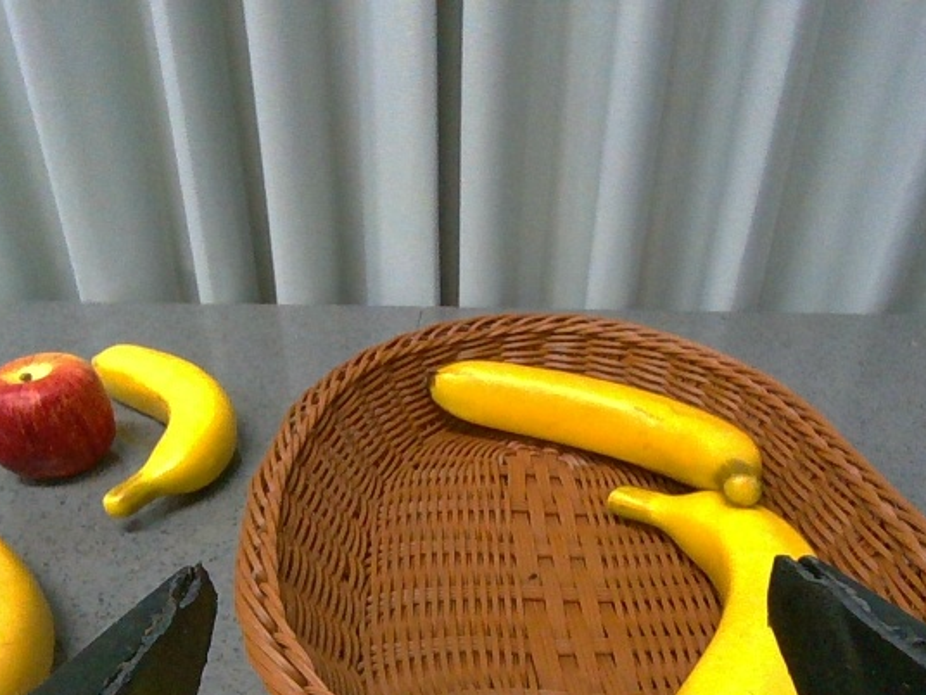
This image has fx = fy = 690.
Query: how far is the red apple away from the gripper tips
(in cm) Reply in plain English.
Result: The red apple is located 33.5 centimeters from the end effector's fingertips.
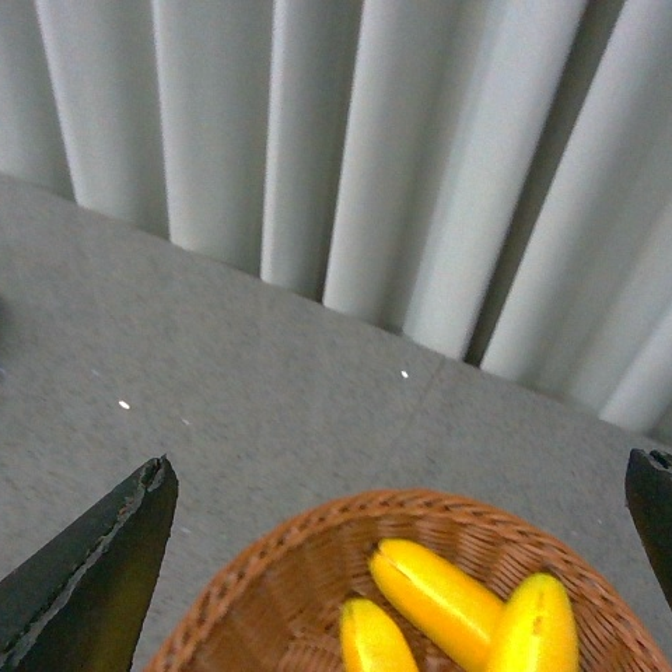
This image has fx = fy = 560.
Query: how far is the wicker basket at (265,615) away from the gripper tips
(in cm) Reply in plain English.
Result: The wicker basket at (265,615) is located 24.1 centimeters from the end effector's fingertips.
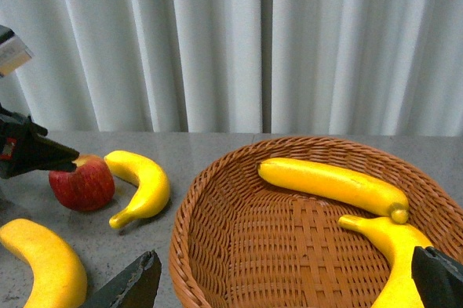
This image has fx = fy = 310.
Query: how far is the red apple away from the gripper tips
(in cm) Reply in plain English.
Result: The red apple is located 33.7 centimeters from the end effector's fingertips.
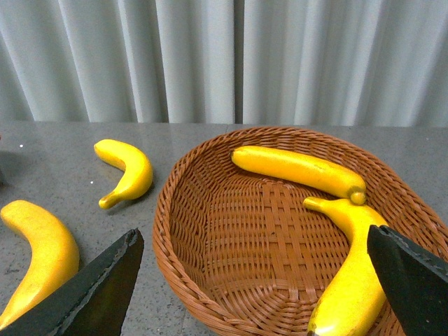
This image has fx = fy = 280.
Query: how far is the yellow banana at (318,173) away from the gripper tips
(in cm) Reply in plain English.
Result: The yellow banana at (318,173) is located 26.9 centimeters from the end effector's fingertips.
